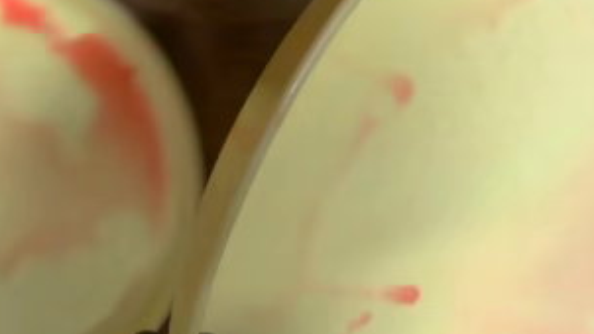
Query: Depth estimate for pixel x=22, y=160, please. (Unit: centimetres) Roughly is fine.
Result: ~25 centimetres
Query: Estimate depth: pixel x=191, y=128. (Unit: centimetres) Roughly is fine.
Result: ~26 centimetres
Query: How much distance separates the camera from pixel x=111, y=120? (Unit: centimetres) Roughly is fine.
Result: ~25 centimetres
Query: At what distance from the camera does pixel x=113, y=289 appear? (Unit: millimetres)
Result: ~258 millimetres
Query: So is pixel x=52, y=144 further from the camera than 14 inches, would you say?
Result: no
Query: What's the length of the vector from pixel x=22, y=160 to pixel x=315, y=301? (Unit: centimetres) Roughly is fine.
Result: ~18 centimetres
